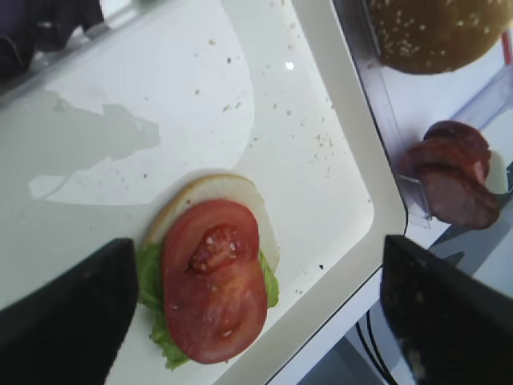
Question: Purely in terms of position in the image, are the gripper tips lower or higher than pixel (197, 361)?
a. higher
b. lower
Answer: a

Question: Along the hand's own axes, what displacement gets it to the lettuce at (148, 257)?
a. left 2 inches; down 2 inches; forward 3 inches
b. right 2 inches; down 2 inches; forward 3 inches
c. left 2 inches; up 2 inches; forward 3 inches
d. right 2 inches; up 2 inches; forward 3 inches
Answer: a

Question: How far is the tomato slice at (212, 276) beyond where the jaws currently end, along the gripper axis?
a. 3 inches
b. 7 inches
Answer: a

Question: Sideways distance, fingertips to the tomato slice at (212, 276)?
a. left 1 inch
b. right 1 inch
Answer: a

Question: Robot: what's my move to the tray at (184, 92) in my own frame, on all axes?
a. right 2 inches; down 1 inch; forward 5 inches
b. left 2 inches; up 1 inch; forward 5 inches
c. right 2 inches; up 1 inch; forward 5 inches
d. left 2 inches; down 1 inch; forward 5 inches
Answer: b

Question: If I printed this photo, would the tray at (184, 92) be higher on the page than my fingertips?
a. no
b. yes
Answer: b

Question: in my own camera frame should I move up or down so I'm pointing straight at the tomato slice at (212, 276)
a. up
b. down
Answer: b

